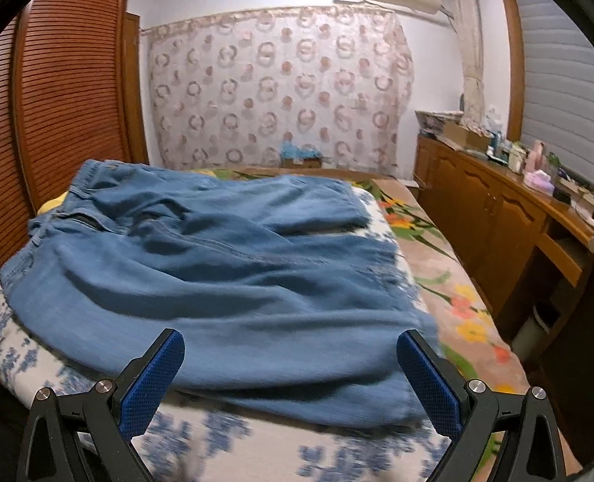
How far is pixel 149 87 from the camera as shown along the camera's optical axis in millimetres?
1753

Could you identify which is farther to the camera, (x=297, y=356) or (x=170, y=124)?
(x=170, y=124)

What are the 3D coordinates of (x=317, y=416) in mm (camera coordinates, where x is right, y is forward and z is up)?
(13, 128, -104)

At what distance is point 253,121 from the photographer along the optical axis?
195.1cm

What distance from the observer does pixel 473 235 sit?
1.201m

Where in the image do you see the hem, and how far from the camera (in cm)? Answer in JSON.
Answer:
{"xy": [413, 408], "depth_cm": 12.1}

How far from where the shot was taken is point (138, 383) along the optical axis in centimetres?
6.2

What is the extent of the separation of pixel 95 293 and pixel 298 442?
0.220 metres

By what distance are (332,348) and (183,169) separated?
240.7 centimetres

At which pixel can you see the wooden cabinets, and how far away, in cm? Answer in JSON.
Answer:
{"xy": [500, 221], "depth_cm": 96.1}

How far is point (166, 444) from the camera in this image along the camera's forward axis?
0.105 metres

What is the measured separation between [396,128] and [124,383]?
2.241 meters

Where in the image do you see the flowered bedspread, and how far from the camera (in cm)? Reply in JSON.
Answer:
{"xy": [458, 308], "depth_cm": 51.5}

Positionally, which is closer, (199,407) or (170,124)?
(199,407)

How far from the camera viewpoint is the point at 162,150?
2.083 meters

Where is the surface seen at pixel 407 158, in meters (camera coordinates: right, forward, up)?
(0.953, 2.006, 0.726)

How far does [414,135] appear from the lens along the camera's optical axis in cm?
190.2

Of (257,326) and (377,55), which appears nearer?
(257,326)

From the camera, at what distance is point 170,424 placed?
0.119 m

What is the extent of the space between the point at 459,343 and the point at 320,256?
399 millimetres
